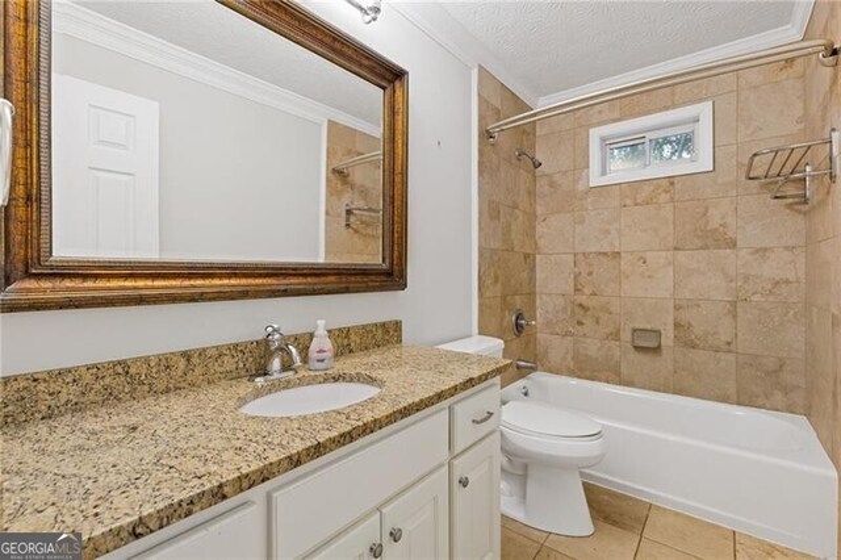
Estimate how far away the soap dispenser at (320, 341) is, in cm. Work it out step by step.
Edge pixels: (320, 319), (320, 370)
Real size ≈ 16.4 cm
Size in pixels = 370 - 319 = 51 px
Focal length ≈ 390 px
Depth = focal length × real size / size in pixels = 390 × 16.4 / 51 = 125.4 cm
